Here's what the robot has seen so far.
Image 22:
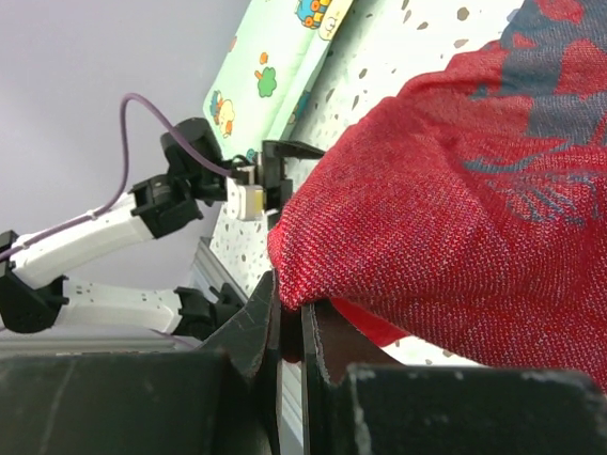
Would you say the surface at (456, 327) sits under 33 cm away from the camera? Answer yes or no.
Yes
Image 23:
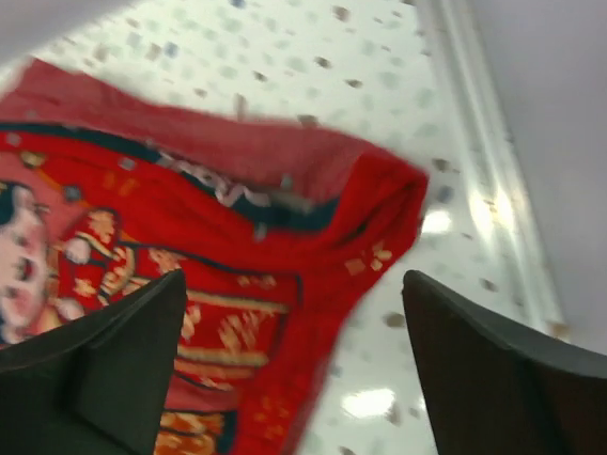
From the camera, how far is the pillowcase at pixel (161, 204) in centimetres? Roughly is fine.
36
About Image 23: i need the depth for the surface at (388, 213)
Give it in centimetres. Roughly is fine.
35
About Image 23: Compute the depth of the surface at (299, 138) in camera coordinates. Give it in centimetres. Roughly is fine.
38
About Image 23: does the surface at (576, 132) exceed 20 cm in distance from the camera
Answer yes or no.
Yes
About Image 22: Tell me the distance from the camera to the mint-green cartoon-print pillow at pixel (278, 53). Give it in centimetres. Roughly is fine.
71
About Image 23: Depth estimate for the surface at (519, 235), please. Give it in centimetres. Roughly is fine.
35
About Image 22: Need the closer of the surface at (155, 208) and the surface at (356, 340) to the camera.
surface at (356, 340)
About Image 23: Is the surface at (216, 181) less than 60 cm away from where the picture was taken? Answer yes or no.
Yes
